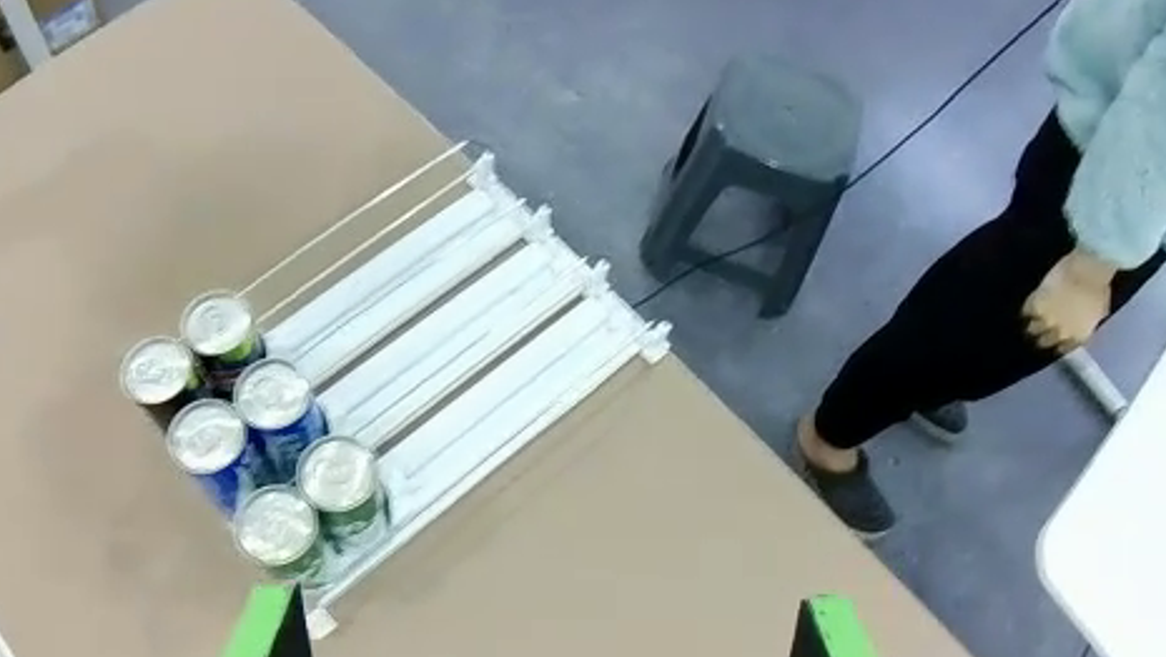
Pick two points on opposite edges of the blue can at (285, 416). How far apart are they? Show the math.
Actual span ≈ 4.9 cm
Edge pixels: (250, 434), (315, 402)
Span in pixels = √((315 − 250)² + (434 − 402)²) = 72 px
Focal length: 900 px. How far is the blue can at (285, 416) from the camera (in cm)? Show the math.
Depth = focal length × actual span / span in pixels = 900 × 4.9 / 72 = 61.2 cm
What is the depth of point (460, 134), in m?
1.930
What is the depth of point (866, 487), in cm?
163.9
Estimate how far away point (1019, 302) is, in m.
1.017
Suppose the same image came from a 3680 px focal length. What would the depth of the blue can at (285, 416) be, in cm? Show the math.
Depth = focal length × actual span / span in pixels = 3680 × 4.9 / 72 = 250.4 cm
